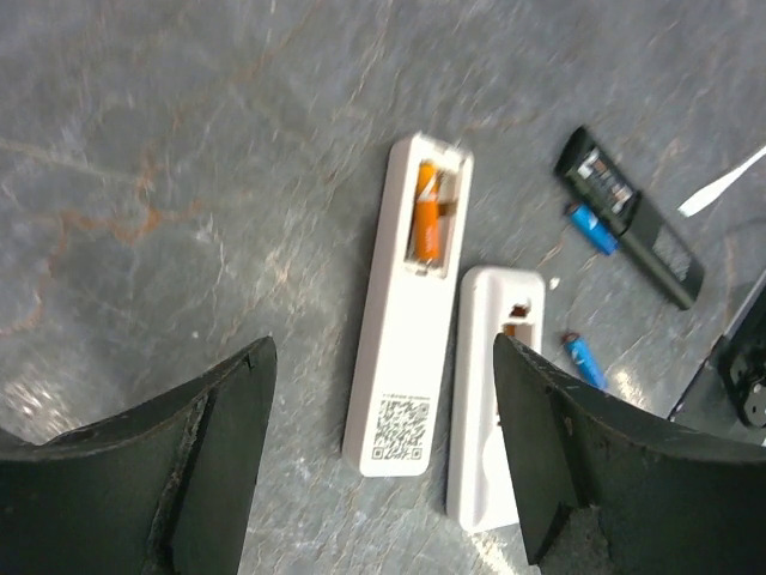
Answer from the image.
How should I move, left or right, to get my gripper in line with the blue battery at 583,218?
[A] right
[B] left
A
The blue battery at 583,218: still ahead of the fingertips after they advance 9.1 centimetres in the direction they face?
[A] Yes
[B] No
A
